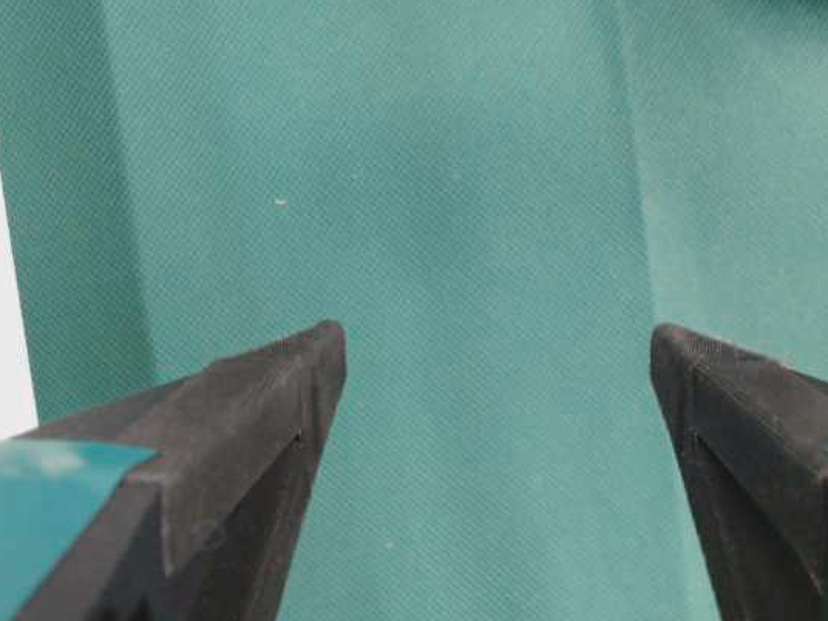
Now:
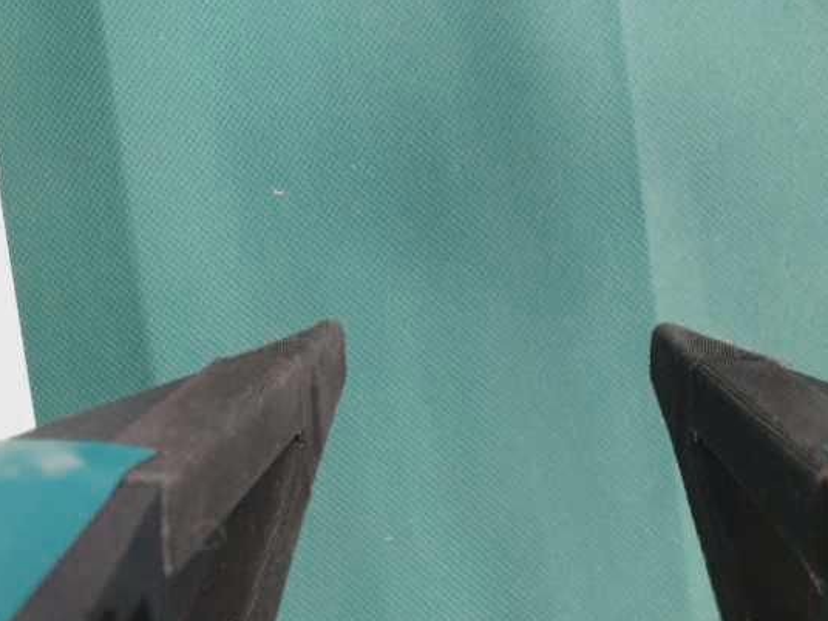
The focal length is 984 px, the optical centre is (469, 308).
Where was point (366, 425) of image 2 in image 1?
[368, 432]
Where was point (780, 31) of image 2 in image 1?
[779, 41]
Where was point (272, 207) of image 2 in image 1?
[275, 217]
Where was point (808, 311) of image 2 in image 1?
[806, 320]
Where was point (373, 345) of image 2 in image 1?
[374, 353]
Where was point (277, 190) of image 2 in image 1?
[279, 200]
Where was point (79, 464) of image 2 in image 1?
on the gripper
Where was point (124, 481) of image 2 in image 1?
on the gripper
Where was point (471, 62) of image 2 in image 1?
[472, 73]
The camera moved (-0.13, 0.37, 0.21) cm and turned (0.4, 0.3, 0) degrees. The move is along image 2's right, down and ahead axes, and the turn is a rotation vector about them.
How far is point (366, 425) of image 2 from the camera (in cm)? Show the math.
In image 1: (368, 432)
Lens distortion: small
Without the rotation = (368, 432) rotated by (-0.4, -0.3, 0) degrees = (363, 439)
Parallax in y = 439 − 425 = 14 px
Pixels from centre = 439 − 308 = 131 px
Depth = (focal length × move down − pixels from centre × move ahead) / parallax = (984 × 0.37 − 131 × 0.21) / 14 = (364.08 − 27.51) / 14 = 336.57 / 14 = 24.0 cm
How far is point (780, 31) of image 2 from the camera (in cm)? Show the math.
In image 1: (779, 41)
Lens distortion: small
Without the rotation = (779, 41) rotated by (-0.4, -0.3, 0) degrees = (773, 49)
Parallax in y = 49 − 31 = 18 px
Pixels from centre = 49 − 308 = -259 px
Depth = (focal length × move down − pixels from centre × move ahead) / parallax = (984 × 0.37 − (-259) × 0.21) / 18 = (364.08 − (-54.39)) / 18 = 418.47 / 18 = 23.2 cm
